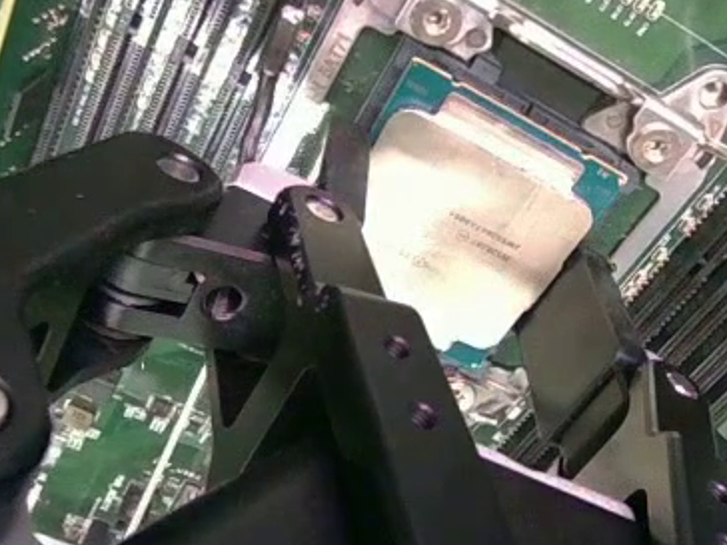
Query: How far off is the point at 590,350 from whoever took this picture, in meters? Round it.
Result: 0.13 m
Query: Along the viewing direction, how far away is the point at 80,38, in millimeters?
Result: 144 mm
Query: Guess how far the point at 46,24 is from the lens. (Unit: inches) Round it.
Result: 5 in
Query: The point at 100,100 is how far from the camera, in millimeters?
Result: 150 mm
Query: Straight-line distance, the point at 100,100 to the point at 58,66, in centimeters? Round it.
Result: 1 cm
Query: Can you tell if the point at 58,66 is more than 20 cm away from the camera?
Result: no
